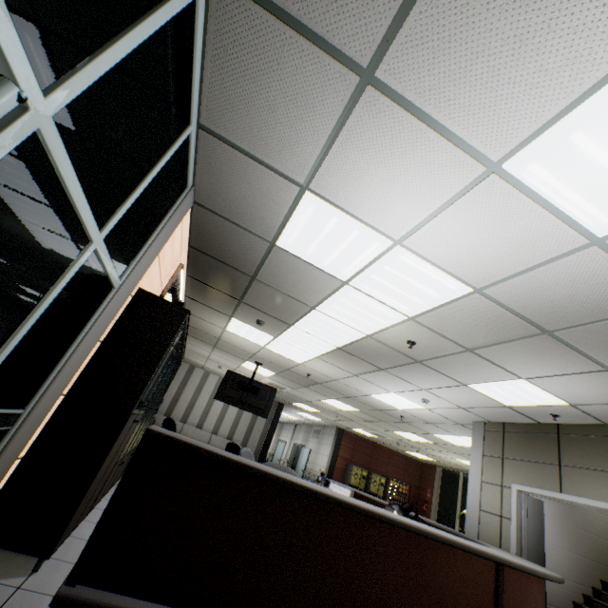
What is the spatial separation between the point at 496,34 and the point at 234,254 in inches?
126

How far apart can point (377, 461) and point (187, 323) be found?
14.3 m

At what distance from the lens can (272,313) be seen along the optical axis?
17.3ft

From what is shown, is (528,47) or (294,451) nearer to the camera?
(528,47)

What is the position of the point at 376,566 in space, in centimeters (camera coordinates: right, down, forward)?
(28, 101, 116)

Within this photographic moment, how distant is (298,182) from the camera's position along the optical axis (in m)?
2.65

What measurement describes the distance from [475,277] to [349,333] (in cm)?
237

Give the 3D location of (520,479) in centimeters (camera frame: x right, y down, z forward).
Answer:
(389, 315, 546)

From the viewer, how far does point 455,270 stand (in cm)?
292

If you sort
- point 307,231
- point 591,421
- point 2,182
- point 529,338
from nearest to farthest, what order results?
1. point 2,182
2. point 307,231
3. point 529,338
4. point 591,421

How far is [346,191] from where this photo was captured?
8.34ft

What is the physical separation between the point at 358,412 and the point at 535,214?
9.08 meters

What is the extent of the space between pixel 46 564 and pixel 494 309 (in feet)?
14.8

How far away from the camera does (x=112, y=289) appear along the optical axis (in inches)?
99.0

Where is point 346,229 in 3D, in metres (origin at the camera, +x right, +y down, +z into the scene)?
(0.41, -0.72, 2.93)

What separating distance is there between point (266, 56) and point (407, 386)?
19.5 feet

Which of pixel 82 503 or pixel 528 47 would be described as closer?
pixel 528 47

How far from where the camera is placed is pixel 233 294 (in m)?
5.13

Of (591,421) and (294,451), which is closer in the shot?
(591,421)

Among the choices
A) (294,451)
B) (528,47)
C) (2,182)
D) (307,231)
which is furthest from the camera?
(294,451)

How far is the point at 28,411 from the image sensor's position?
209 cm

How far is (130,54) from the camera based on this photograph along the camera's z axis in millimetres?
1410

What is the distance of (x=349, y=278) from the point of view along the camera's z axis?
3.65m
